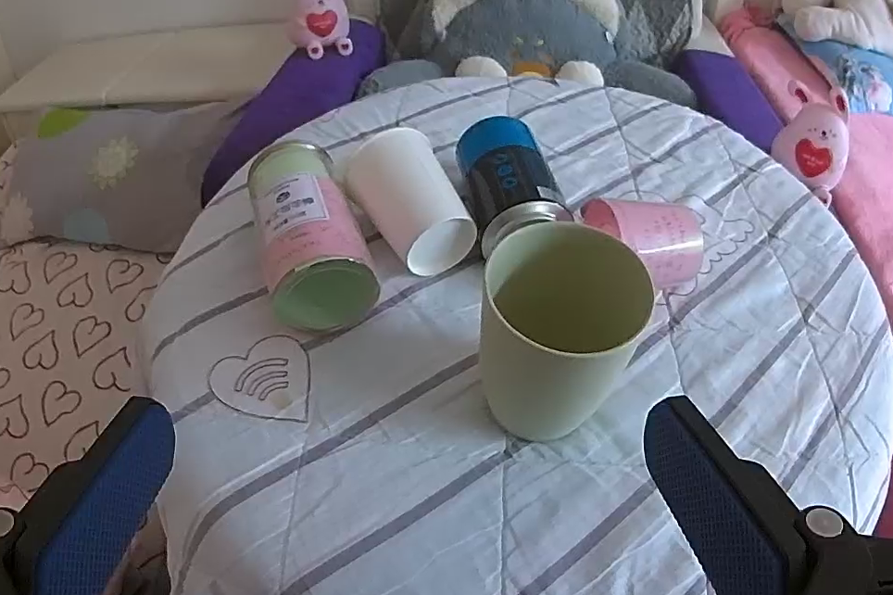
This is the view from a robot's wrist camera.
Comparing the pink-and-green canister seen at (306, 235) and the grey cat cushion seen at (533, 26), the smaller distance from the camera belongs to the pink-and-green canister.
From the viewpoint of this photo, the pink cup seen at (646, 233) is 13 in away.
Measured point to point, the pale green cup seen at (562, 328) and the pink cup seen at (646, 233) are 4 in apart.
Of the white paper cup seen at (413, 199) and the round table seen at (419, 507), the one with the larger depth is the white paper cup.
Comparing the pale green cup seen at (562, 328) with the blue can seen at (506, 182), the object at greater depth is the blue can.
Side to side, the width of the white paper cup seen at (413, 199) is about 2 in.
